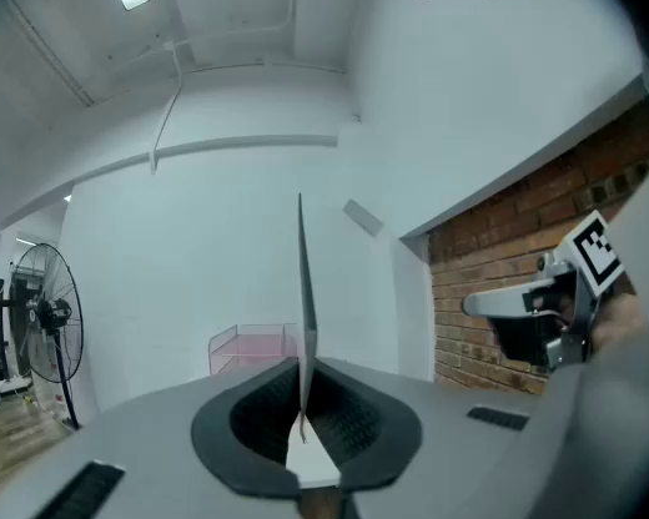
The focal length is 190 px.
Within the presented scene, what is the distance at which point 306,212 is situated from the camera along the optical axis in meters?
1.019

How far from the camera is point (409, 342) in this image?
81.0 centimetres

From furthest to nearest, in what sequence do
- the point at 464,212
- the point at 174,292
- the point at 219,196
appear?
1. the point at 219,196
2. the point at 174,292
3. the point at 464,212

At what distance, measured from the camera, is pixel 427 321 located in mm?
849

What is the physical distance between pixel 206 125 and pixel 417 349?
181.7cm

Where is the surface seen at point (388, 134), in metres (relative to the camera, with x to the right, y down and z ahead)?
(0.350, -0.660, 0.889)

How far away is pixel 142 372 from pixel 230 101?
1868mm

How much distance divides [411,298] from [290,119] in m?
1.305

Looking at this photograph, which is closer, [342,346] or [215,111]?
[342,346]

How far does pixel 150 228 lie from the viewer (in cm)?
82.5

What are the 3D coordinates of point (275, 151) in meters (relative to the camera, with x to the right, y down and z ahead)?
(-0.295, -0.688, 1.078)

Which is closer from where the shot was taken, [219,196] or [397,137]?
[397,137]

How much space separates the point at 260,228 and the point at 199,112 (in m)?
1.054

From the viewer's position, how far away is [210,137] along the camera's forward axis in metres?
0.952

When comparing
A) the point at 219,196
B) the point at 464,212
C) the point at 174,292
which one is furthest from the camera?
the point at 219,196

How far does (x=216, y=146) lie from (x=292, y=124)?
1.690ft

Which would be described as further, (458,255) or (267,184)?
(267,184)

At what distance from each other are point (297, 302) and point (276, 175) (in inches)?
29.20

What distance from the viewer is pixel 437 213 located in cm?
64.2

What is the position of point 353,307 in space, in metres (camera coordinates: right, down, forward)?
(0.154, 0.246, 0.951)

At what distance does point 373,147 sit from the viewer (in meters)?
1.049

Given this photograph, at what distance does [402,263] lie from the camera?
2.910 ft

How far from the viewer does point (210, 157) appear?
3.247ft
